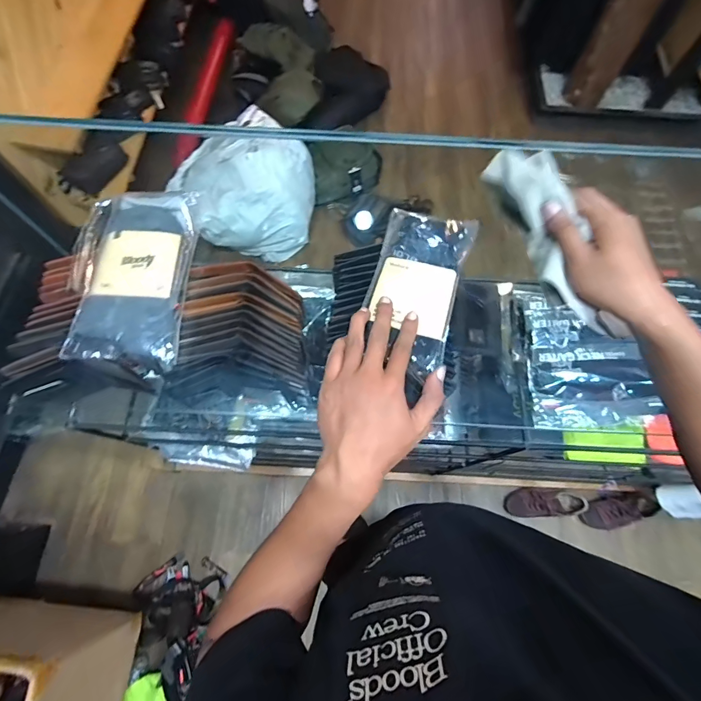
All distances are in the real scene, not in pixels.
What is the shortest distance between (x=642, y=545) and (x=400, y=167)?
6.274 ft

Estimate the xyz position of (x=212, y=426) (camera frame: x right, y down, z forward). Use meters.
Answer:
(-0.340, 0.187, 0.927)

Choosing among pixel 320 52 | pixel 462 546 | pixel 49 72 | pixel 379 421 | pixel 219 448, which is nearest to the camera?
pixel 379 421

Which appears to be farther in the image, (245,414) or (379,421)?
(245,414)

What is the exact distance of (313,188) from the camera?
171.9cm

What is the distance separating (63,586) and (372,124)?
255.7 centimetres

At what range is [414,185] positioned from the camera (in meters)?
1.952

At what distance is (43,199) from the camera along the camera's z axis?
1362 millimetres

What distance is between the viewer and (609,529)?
137.8cm

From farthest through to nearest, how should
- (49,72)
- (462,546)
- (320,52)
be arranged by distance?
(320,52) → (49,72) → (462,546)

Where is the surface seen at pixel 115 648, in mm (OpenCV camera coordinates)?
(-506, 642, 810)

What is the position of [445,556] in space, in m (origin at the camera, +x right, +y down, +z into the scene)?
(0.092, 0.200, 0.365)

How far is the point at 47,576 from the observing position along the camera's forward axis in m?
1.332

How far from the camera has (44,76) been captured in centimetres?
131.7

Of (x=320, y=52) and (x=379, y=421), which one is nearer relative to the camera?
(x=379, y=421)

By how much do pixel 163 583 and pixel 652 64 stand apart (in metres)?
3.280

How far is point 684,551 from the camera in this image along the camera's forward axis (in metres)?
1.332

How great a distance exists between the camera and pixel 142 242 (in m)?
0.418

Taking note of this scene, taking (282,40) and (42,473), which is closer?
(42,473)

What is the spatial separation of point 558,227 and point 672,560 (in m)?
1.617

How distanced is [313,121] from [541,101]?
1.287 metres

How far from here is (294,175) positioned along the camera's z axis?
1604 millimetres

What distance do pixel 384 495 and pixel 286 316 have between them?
1.033 m
